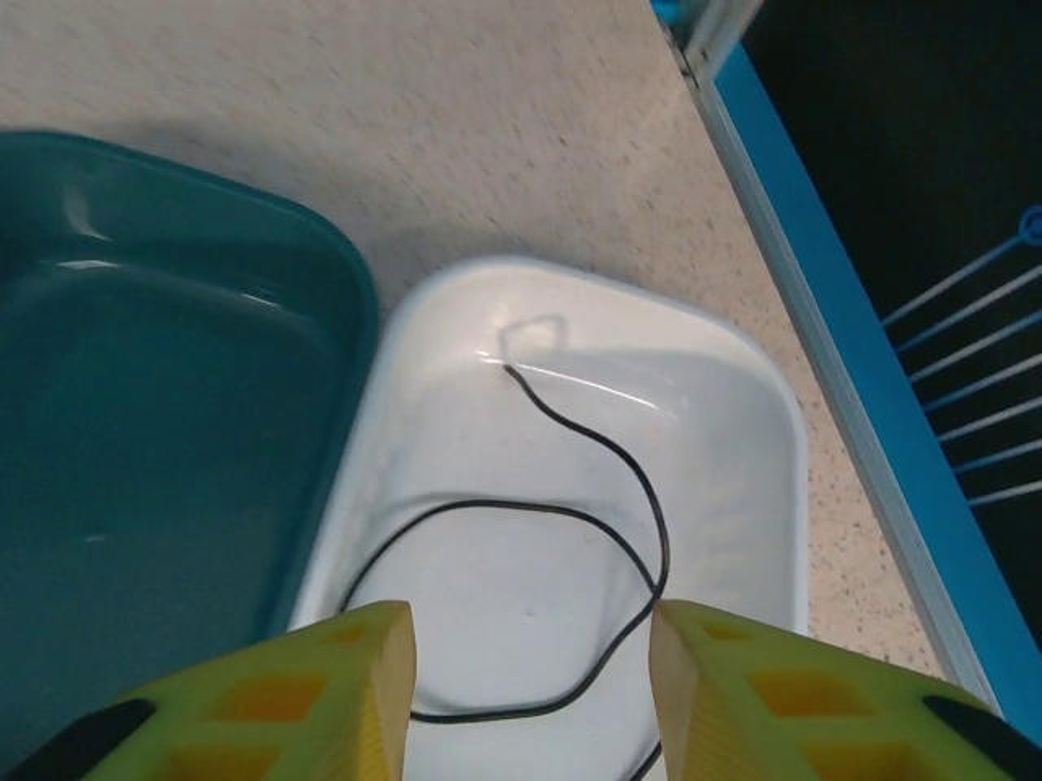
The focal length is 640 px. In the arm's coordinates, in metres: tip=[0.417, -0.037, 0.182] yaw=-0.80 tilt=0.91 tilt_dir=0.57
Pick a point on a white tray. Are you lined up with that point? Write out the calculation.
White tray: at (518, 597)
Where the gripper would land if lowered straight down: (426, 664)
Offset right in the picture ~ 0.036 m
Offset up in the picture ~ 0.026 m
Picture right, in the arm's axes = (cos(yaw), sin(yaw)) = (cos(-0.80), sin(-0.80)) = (0.697, -0.717)
Picture up, in the arm's axes = (-sin(yaw), cos(yaw)) = (0.717, 0.697)
Move = offset right * picture right + offset up * picture up = 0.036 * (0.697, -0.717) + 0.026 * (0.717, 0.697) = (0.044, -0.008) m
Goal = tip + move = (0.417, -0.037) + (0.044, -0.008) = (0.461, -0.045) m
Length of the move = sqrt(0.044**2 + (-0.008)**2) = 0.045 m
Lined up (within 0.02 m)? 0.045 >= 0.02, so no
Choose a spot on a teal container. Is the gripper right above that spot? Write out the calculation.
Teal container: at (189, 316)
Where the gripper would land if lowered straight down: (426, 664)
Offset right in the picture ~ -0.107 m
Offset up in the picture ~ 0.136 m
Picture right, in the arm's axes = (cos(yaw), sin(yaw)) = (cos(-0.80), sin(-0.80)) = (0.697, -0.717)
Picture up, in the arm's axes = (-sin(yaw), cos(yaw)) = (0.717, 0.697)
Move = offset right * picture right + offset up * picture up = -0.107 * (0.697, -0.717) + 0.136 * (0.717, 0.697) = (0.023, 0.172) m
Goal = tip + move = (0.417, -0.037) + (0.023, 0.172) = (0.440, 0.135) m
Length of the move = sqrt(0.023**2 + 0.172**2) = 0.174 m
Lined up (within 0.02 m)? 0.174 >= 0.02, so no
